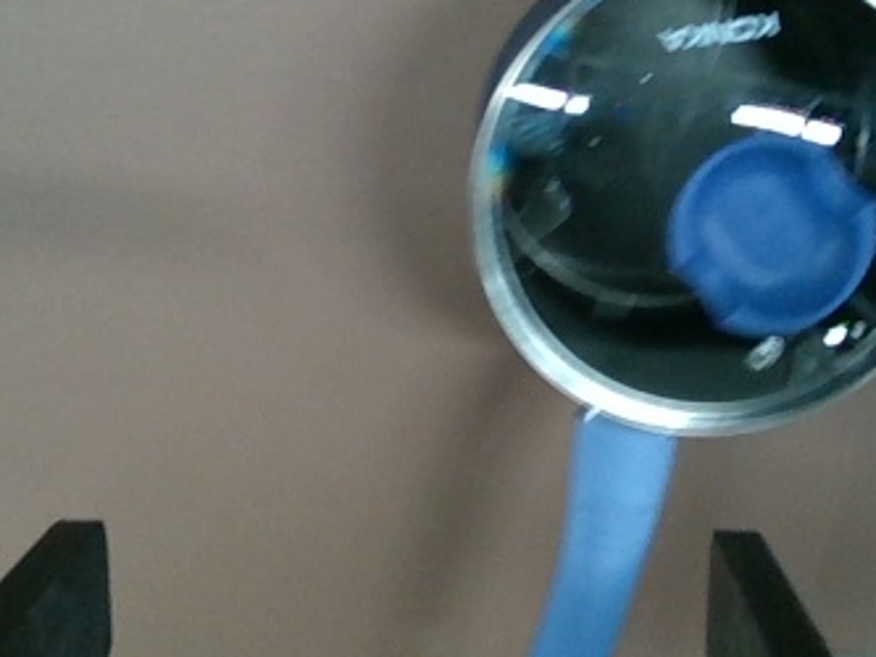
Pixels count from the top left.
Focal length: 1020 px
Q1. How far left/right must the TCP travel to sit in line with the lid near (598, 127)?
A1. Right 2.2 inches.

Q2. Along the approach vector, what's the offset from the TCP to the lid near (598, 127)?
A2. 8.8 inches.

Q3. Find: distance between gripper tips and the handle near (582, 626).
A3. 9.3 inches.

